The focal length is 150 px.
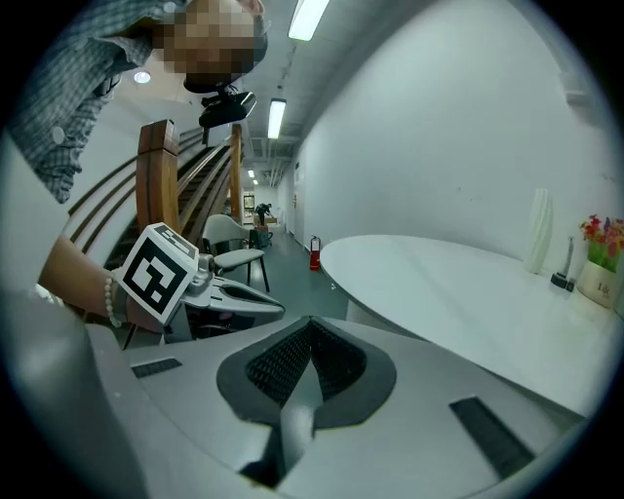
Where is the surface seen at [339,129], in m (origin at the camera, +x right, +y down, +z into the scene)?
(0.281, -1.216, 1.244)

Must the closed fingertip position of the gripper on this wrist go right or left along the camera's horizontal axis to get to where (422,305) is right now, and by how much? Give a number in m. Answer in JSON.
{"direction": "right", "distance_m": 0.133}

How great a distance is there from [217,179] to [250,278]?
121.9 cm

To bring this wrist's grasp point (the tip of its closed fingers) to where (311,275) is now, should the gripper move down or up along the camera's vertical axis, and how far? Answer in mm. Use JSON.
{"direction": "down", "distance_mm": 307}

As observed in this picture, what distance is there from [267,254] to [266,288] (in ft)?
4.20

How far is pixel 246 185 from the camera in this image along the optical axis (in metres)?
4.38

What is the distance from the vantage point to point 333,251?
1.082ft

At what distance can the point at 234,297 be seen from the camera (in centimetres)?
16.3

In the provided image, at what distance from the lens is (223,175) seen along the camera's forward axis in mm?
1638

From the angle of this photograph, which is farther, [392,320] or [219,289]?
[219,289]

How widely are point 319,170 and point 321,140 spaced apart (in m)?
0.41

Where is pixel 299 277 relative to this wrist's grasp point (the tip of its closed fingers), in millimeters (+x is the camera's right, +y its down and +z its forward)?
(-153, 324, 1741)

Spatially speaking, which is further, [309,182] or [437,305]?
[309,182]

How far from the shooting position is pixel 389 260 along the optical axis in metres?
0.28

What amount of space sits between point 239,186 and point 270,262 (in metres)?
1.44

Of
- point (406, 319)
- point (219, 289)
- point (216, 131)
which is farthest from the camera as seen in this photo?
point (216, 131)

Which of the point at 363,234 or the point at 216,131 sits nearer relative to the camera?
the point at 363,234

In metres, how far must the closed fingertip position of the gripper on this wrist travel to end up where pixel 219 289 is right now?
0.12

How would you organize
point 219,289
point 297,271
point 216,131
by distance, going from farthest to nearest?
point 216,131, point 297,271, point 219,289

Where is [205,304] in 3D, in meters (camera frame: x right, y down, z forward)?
(-0.105, 0.056, 0.120)

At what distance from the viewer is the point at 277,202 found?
478.3cm

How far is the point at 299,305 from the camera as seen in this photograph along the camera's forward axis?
131.0cm

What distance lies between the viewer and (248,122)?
7.090ft

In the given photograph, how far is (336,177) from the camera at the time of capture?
1.43 meters

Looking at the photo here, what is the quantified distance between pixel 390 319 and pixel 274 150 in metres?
4.29

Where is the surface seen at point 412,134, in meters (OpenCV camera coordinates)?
(0.527, -0.593, 0.564)

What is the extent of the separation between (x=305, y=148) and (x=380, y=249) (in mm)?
2772
